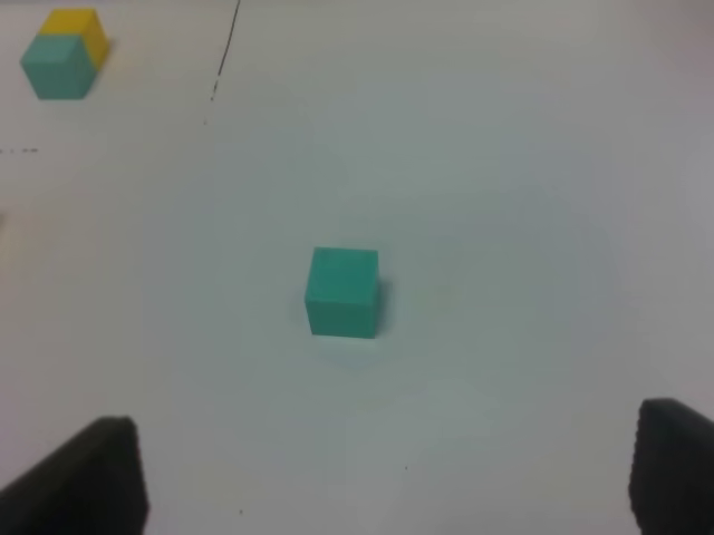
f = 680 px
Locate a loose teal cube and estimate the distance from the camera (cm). [343, 292], 33 cm
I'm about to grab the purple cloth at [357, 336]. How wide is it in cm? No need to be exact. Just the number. Not in this picture
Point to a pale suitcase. Not found
